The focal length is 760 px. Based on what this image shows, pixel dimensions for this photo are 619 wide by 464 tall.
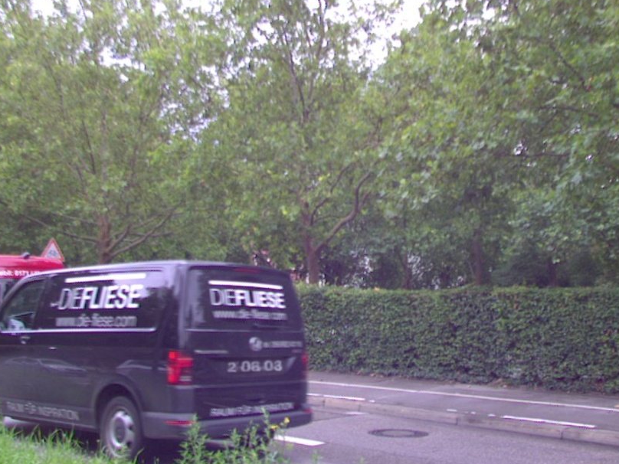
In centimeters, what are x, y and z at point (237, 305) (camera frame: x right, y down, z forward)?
(-59, 59, 627)

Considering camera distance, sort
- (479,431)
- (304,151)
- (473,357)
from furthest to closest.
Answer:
(304,151)
(473,357)
(479,431)

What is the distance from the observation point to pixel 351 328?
7126 mm

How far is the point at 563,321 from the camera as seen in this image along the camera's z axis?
1352cm

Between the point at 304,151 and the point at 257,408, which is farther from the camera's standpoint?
the point at 304,151

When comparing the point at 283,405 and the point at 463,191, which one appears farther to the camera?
the point at 463,191

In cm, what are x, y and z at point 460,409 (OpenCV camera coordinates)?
(232, 263, 1140)

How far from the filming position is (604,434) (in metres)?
9.24

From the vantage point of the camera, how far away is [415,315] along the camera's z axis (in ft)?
52.7

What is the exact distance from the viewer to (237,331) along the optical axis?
20.7ft

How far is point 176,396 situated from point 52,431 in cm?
334

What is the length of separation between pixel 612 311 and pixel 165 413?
8744 millimetres

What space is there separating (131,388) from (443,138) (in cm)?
1002

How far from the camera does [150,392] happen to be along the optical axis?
6.65m

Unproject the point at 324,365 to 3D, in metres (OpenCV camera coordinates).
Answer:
(0.14, 1.16, 6.75)

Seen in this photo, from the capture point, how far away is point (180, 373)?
658 cm

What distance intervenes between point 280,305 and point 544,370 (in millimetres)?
8662

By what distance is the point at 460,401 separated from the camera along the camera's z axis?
1226cm

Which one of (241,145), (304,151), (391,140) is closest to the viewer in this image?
(391,140)

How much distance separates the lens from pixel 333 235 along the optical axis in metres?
22.5

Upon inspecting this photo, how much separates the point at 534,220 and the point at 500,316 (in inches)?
964

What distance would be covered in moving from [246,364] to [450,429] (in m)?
5.00
